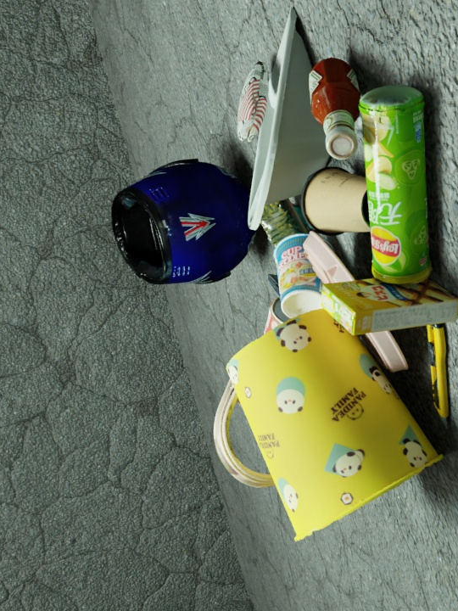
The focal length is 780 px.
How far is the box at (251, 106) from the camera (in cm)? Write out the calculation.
Edge pixels: (261, 62), (243, 141)
True size across the view ≈ 12.3 cm
Apparent size = √((261 - 243)² + (141 - 62)²) = 81 px
Distance from the camera = focal length × true size / apparent size = 780 × 12.3 / 81 = 118.4 cm
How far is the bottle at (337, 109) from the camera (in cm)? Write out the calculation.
Edge pixels: (330, 57), (341, 160)
True size across the view ≈ 11.9 cm
Apparent size = √((341 - 330)² + (160 - 57)²) = 104 px
Distance from the camera = focal length × true size / apparent size = 780 × 11.9 / 104 = 89.2 cm
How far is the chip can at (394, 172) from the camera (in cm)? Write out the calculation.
Edge pixels: (390, 85), (399, 284)
True size across the view ≈ 22.4 cm
Apparent size = √((399 - 390)² + (284 - 85)²) = 199 px
Distance from the camera = focal length × true size / apparent size = 780 × 22.4 / 199 = 87.8 cm
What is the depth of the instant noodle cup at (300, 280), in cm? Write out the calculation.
Edge pixels: (292, 234), (302, 314)
True size across the view ≈ 12.3 cm
Apparent size = √((302 - 292)² + (314 - 234)²) = 81 px
Distance from the camera = focal length × true size / apparent size = 780 × 12.3 / 81 = 118.4 cm
